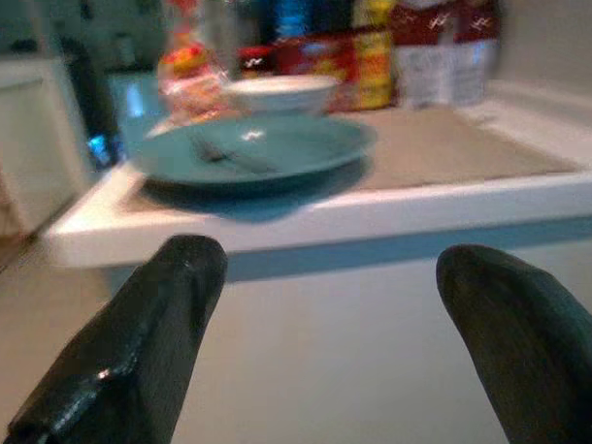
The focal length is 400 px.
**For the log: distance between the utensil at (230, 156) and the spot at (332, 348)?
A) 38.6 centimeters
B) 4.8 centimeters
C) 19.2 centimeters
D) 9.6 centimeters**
C)

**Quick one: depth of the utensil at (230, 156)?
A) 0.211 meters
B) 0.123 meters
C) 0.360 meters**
C)

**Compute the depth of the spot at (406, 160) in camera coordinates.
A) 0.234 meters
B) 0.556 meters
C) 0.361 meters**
C)

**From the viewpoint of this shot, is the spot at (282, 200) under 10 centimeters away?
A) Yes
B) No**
B)

